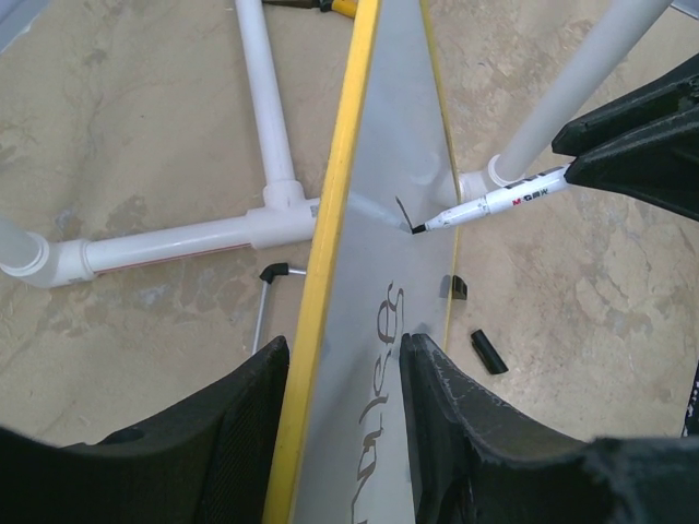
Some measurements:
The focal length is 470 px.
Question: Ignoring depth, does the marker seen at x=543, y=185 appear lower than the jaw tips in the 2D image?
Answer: No

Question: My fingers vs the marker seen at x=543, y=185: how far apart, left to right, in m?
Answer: 0.077 m right

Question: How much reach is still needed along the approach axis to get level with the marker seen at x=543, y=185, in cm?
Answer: Roughly 7.5 cm

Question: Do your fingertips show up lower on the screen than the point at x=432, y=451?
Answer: No

